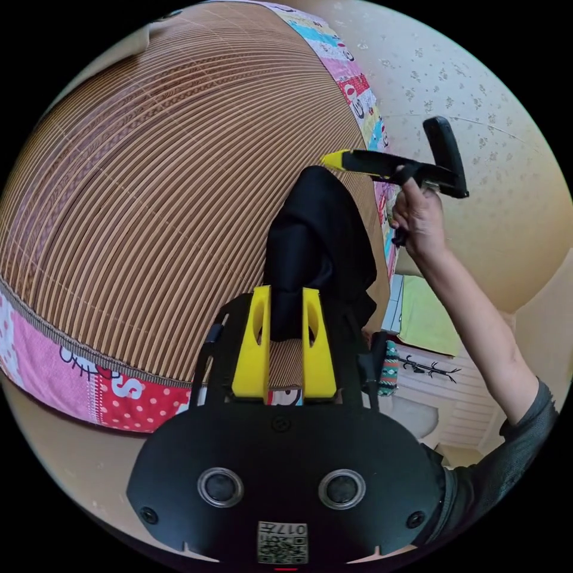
How far is the spot at x=163, y=401 from where the picture was taken? In feet, please. Approx. 0.4 ft.
How far is the spot at x=310, y=154 from where the picture was taken? In feet, please. Approx. 0.8 ft.
How far is the spot at x=402, y=326 from where the picture was taken? In feet, please. Approx. 6.2 ft.
How far is the spot at x=430, y=363 from where the picture was taken? In feet, please. Approx. 5.7 ft.
How far is the spot at x=406, y=351 from where the picture was taken? In feet, please. Approx. 6.4 ft.
How far is the spot at x=428, y=329 from where the picture was taken? In feet, please. Approx. 5.6 ft.
How far is the spot at x=247, y=153 from where the picture was taken? In feet, please. Approx. 0.5 ft.
how far apart the spot at x=406, y=351 and the spot at x=428, y=329
In feet, please. Approx. 1.5 ft.
